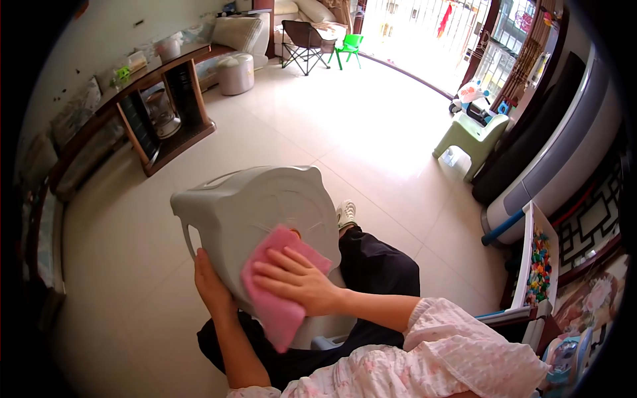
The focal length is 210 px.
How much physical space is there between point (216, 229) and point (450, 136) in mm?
1503

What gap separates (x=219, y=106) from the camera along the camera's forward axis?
1.446 metres

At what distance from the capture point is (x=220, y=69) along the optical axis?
132.0 centimetres

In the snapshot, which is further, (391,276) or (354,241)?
(354,241)

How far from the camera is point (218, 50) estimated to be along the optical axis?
150.0 cm

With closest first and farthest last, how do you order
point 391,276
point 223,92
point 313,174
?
point 313,174 → point 391,276 → point 223,92

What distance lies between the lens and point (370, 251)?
27.46 inches

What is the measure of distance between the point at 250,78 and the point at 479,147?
1.937 metres

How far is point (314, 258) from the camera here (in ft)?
1.164

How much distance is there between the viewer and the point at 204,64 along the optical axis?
4.302 ft

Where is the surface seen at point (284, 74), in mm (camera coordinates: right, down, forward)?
(-450, -1460, 1986)

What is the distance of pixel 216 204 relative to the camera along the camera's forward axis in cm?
23.6

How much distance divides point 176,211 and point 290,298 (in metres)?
0.306

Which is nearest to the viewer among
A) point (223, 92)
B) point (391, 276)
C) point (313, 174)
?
point (313, 174)

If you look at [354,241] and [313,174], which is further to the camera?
[354,241]

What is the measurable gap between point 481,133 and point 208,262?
5.545ft

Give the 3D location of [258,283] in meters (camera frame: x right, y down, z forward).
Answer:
(-0.092, 0.113, 0.259)

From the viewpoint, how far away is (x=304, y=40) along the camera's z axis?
4.936 ft

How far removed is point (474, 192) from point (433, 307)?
1.311 m

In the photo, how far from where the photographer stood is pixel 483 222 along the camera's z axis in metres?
1.067

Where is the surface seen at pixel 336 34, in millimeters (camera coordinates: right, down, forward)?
(168, -2274, 2071)

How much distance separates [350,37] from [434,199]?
194.7 cm

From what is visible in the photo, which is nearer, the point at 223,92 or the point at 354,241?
the point at 354,241
